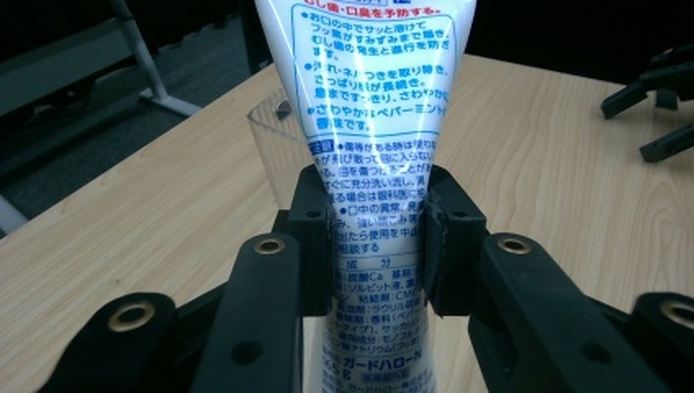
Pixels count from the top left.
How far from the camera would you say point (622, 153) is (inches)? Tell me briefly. Close to 14.1 inches.
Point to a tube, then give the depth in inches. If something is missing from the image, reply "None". (369, 107), 3.5 inches
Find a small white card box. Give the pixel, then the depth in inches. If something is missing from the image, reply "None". None
